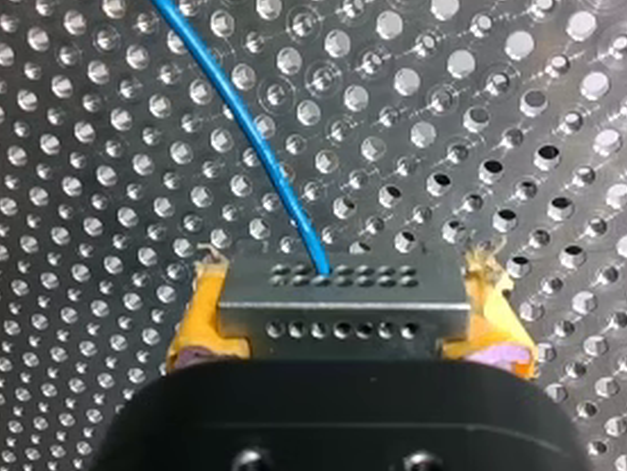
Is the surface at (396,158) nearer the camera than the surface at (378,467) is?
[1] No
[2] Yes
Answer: [1]
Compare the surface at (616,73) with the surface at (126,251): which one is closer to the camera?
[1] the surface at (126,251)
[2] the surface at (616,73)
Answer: [2]
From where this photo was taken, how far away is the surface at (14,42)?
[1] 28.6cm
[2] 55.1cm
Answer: [1]
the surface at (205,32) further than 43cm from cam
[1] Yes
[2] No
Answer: [2]
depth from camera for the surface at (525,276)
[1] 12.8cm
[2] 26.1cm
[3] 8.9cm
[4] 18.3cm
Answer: [2]
